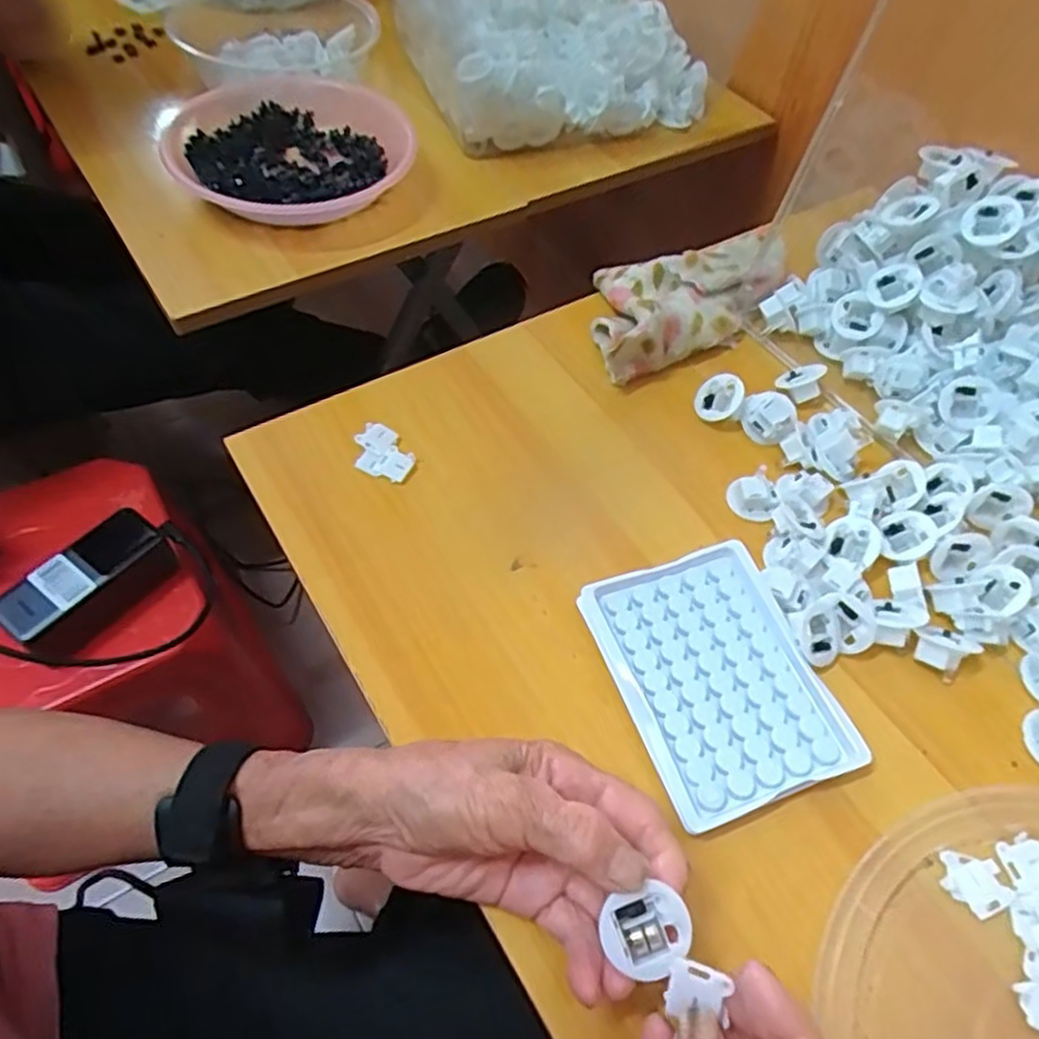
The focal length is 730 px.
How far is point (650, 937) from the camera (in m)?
0.261
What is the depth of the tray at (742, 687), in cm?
36.5
